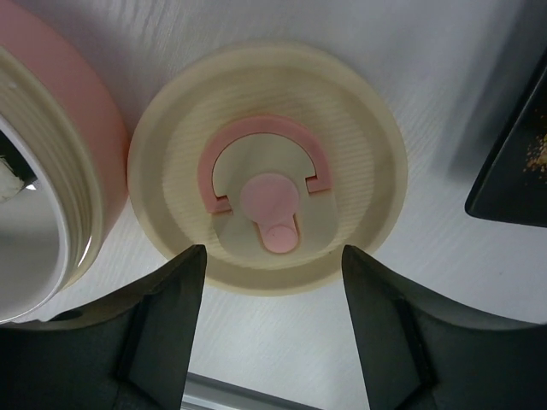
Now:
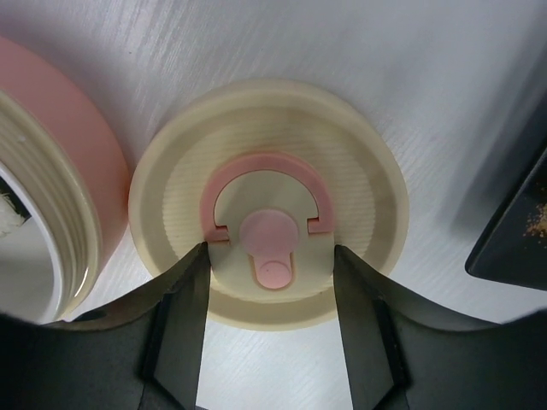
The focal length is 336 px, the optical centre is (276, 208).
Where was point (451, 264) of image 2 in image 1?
[453, 210]
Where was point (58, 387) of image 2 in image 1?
on the gripper
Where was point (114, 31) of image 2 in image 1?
out of view
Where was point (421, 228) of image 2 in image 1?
[420, 174]
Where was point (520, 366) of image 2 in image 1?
on the gripper
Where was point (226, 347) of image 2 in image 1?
[235, 314]
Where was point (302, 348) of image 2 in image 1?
[310, 310]
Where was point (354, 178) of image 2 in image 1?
[348, 121]
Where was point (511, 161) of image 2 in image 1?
[507, 95]
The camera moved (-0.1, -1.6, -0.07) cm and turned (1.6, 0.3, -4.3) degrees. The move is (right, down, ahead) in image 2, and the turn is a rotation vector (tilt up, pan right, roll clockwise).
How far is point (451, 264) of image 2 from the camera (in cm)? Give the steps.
Match in image 1: (453, 210)
Lens distortion: small
Without the rotation = (453, 210) rotated by (-1.6, -0.3, 4.3) degrees = (450, 233)
Shift in y = 233 − 264 = -31 px
Pixels from centre = 233 − 208 = 25 px
Depth = (focal length × move down − pixels from centre × move ahead) ÷ shift = (336 × (-1.6) − 25 × (-0.07)) ÷ (-31) = (-537.6 − (-1.75)) ÷ (-31) = -535.85 ÷ (-31) = 17.3 cm
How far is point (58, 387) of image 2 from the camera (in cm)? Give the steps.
Match in image 1: it moves with the camera, so can't triangulate
Depth ≈ 4.8 cm
